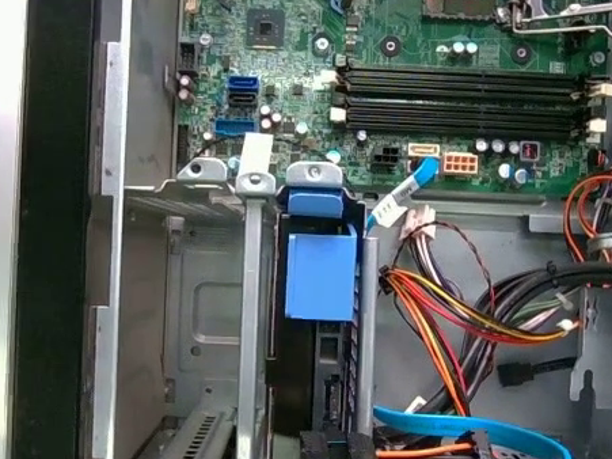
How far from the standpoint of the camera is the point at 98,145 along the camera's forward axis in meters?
0.155

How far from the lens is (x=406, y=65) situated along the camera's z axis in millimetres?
307

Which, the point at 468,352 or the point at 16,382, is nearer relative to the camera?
the point at 16,382

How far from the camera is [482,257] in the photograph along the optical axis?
31.8cm

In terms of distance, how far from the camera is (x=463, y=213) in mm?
318

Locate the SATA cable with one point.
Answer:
(520, 436)

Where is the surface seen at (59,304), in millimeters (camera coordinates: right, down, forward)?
(-69, 21, 149)

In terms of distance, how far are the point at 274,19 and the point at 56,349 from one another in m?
0.230

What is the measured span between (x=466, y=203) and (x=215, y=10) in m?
0.183

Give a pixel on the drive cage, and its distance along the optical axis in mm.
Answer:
[216,325], 319 mm

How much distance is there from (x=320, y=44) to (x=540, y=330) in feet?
0.680

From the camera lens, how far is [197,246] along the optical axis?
32.1 centimetres

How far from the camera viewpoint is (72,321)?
5.86 inches

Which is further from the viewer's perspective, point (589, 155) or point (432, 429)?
point (589, 155)

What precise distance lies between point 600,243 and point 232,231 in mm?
202

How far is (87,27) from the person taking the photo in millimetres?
152

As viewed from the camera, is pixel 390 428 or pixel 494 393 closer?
pixel 390 428

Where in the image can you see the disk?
(322, 360)

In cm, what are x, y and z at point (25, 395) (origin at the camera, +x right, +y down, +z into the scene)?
(-7.9, 4.7, 14.7)

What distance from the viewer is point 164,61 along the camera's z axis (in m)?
0.287
